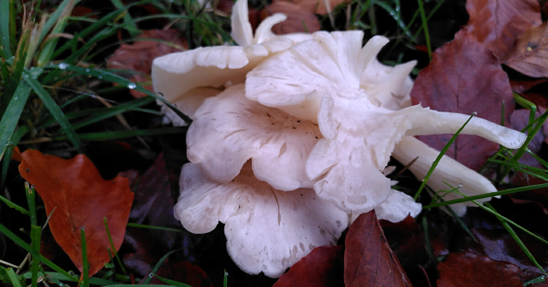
Give me the direct distance from the mushroom stem at pixel (455,122) to the blade of grass over mushroom at pixel (439,158). Use centimeters.
Answer: 2 centimeters
Can you estimate how wide the red leaf at pixel (463,93) actually is?
A) 11 centimeters
B) 6 centimeters
Answer: B
So which is further, the mushroom cap at pixel (258,219) or the red leaf at pixel (463,93)?
A) the mushroom cap
B) the red leaf
Answer: B
Of the mushroom stem at pixel (455,122) and the green grass blade at pixel (126,133), which lies nearer to the camera?
A) the mushroom stem
B) the green grass blade
Answer: A
How far do you reckon the mushroom cap at pixel (258,219) is from the green grass blade at pixel (126,133)?
A) 10 centimeters
B) 5 centimeters
C) 14 centimeters
D) 7 centimeters
Answer: A
Depth estimate for the blade of grass over mushroom at pixel (439,158), please.
A) 19 centimeters
B) 10 centimeters
Answer: A
